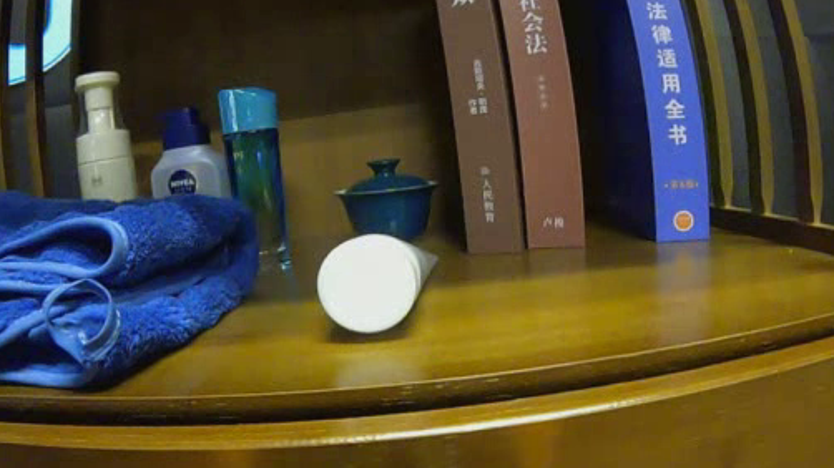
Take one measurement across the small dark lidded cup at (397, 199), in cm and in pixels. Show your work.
Physical span ≈ 6.5 cm
Edge pixels: (338, 192), (430, 204)
Span in pixels = sqrt((430 - 338)^2 + (204 - 192)^2) = 93 px
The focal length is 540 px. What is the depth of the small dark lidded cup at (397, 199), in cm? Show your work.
Depth = focal length * physical span / span in pixels = 540 * 6.5 / 93 = 37.7 cm
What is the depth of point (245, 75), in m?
0.47
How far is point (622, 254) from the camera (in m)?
0.29
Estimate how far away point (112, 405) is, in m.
0.16
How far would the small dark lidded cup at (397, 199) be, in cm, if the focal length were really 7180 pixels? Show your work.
Depth = focal length * physical span / span in pixels = 7180 * 6.5 / 93 = 501.8 cm
